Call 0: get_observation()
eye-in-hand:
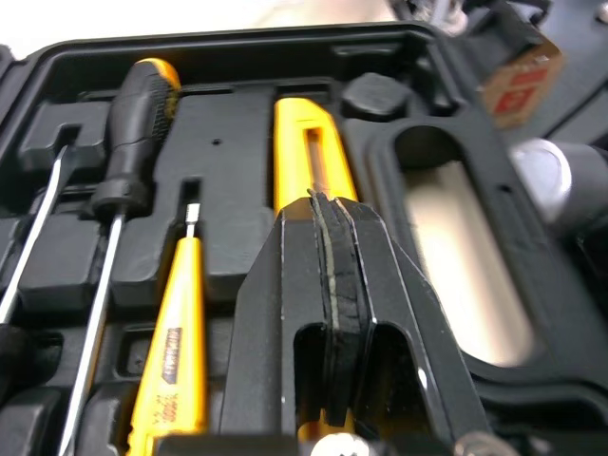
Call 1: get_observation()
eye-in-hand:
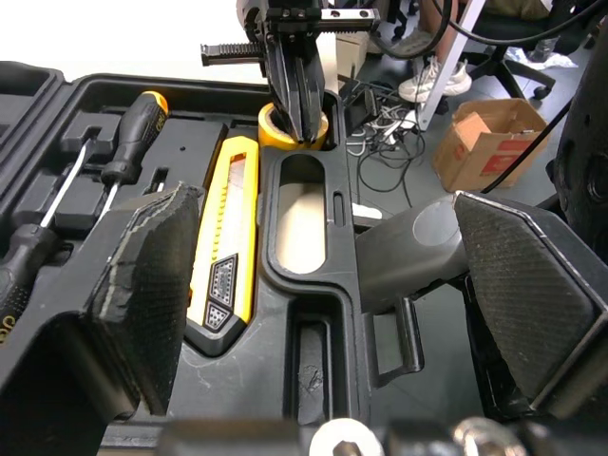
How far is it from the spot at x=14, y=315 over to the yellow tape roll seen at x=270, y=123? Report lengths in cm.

Around 16.8 centimeters, point to point.

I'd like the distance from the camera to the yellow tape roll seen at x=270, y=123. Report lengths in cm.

Close to 23.2 centimeters.

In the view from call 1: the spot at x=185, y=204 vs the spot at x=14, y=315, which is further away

The spot at x=14, y=315, it's more distant.

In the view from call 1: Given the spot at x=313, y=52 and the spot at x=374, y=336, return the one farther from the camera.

The spot at x=313, y=52 is more distant.

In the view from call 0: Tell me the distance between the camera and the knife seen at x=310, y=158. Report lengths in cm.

About 13.3 centimeters from the camera.

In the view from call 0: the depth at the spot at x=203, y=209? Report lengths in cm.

That's 12.2 centimeters.

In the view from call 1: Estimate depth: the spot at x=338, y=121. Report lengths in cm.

Roughly 23.3 centimeters.

